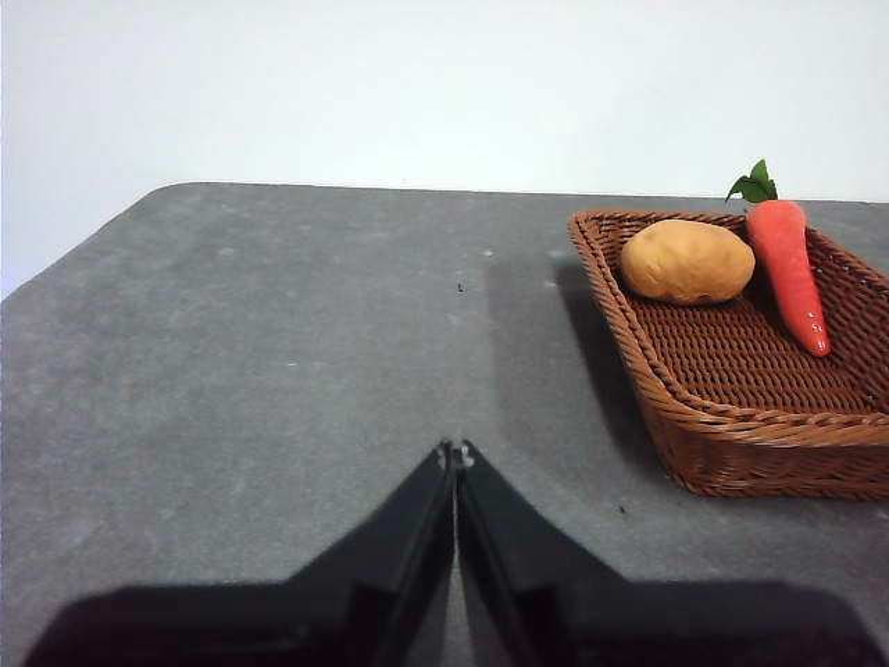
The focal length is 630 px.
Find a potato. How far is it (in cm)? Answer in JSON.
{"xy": [684, 263], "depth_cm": 44.6}
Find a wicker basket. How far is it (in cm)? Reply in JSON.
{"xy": [752, 416], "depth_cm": 26.6}
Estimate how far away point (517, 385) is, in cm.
39.7
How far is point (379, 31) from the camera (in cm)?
67.6
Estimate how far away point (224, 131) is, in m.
0.717
